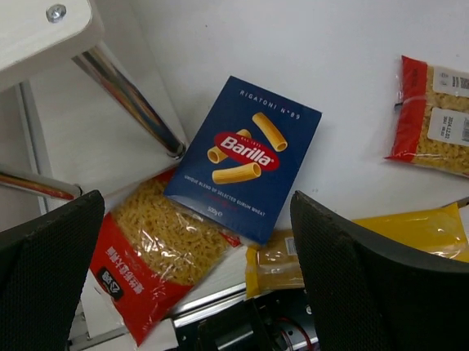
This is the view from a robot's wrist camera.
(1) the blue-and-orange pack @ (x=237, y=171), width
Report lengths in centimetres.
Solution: 13.5 cm.
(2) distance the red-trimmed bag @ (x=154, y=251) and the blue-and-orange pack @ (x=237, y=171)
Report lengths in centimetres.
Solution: 16.4 cm.
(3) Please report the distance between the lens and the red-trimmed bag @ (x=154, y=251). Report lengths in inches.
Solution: 17.4 in.
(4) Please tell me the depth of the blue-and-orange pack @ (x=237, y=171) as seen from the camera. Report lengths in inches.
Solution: 15.7 in.
